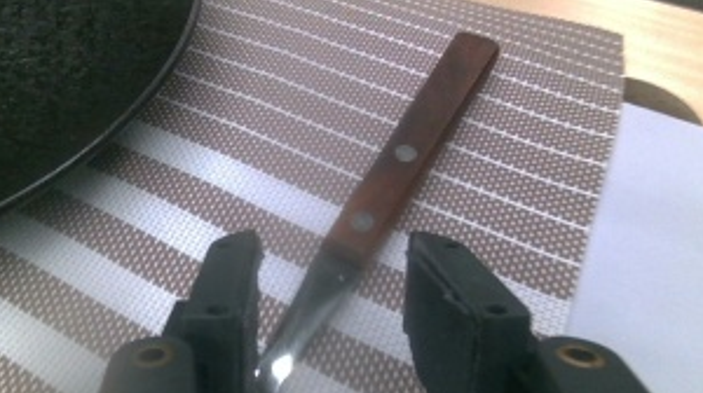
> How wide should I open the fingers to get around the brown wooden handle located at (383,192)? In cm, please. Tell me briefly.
I'd put it at 1.4 cm.
